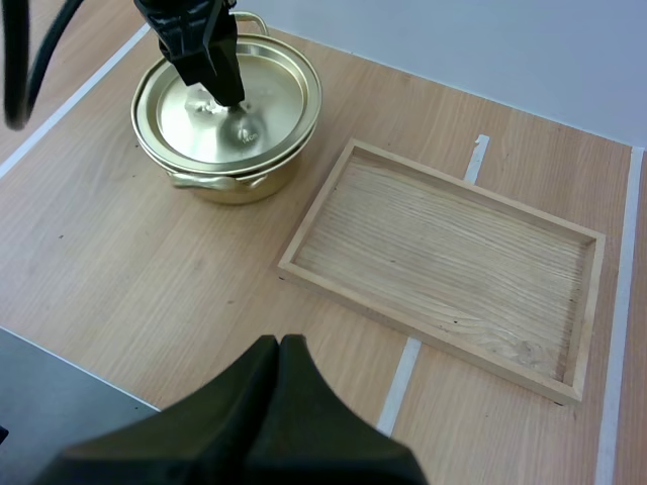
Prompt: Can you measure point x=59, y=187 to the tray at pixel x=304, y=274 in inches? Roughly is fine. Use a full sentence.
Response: The distance of point x=59, y=187 from the tray at pixel x=304, y=274 is about 11 in.

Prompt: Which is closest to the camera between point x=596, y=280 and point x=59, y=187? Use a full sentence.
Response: Comparing point x=596, y=280 with point x=59, y=187, the nearer to the camera is point x=596, y=280.

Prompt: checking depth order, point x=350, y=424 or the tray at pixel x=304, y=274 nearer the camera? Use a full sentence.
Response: Comparing point x=350, y=424 and the tray at pixel x=304, y=274, the smaller distance from the camera belongs to point x=350, y=424.

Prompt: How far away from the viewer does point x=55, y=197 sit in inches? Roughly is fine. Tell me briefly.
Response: The z-distance from the camera to point x=55, y=197 is 15 in.

